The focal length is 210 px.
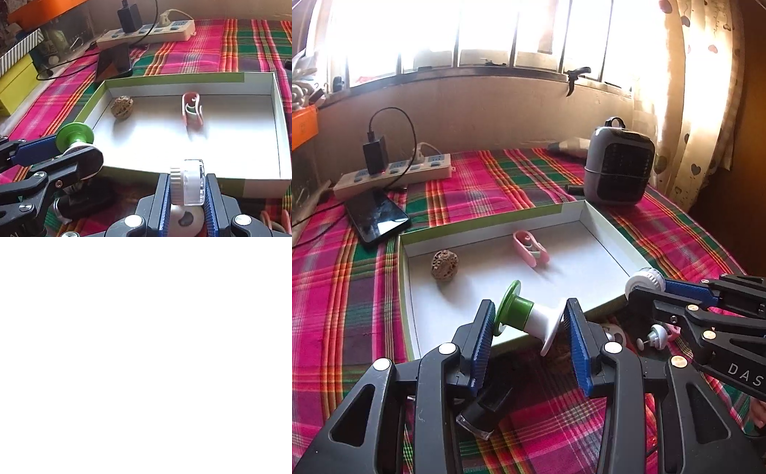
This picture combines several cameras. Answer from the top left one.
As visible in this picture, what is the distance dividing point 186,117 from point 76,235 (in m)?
0.195

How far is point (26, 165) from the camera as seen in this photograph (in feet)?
0.491

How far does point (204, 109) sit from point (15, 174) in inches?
12.03

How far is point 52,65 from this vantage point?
58.8 centimetres

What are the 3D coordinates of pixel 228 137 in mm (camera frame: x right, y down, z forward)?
(87, 20, 213)

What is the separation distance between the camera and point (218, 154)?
7.95 inches

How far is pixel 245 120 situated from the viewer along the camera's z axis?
0.220 m

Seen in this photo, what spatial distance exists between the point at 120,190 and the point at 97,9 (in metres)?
0.628

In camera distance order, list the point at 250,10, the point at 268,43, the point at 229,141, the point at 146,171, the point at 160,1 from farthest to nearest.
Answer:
the point at 160,1, the point at 250,10, the point at 268,43, the point at 229,141, the point at 146,171

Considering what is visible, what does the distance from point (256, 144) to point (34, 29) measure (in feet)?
2.093

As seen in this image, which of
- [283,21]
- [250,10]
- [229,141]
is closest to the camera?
[229,141]

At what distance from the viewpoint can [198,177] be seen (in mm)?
102

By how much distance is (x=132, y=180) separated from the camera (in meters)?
0.193

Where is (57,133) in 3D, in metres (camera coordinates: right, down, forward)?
(-0.071, 0.011, 0.159)

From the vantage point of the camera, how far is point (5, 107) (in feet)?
1.442

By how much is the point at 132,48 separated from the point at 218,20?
0.232m

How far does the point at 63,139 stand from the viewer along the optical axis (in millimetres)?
161

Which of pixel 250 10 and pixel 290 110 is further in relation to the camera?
pixel 250 10

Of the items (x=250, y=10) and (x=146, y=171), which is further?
(x=250, y=10)

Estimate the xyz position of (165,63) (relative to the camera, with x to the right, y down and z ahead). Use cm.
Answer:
(3.3, -9.9, 37.4)

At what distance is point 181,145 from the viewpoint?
22.6 centimetres

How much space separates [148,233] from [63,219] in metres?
0.155

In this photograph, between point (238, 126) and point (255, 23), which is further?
point (255, 23)
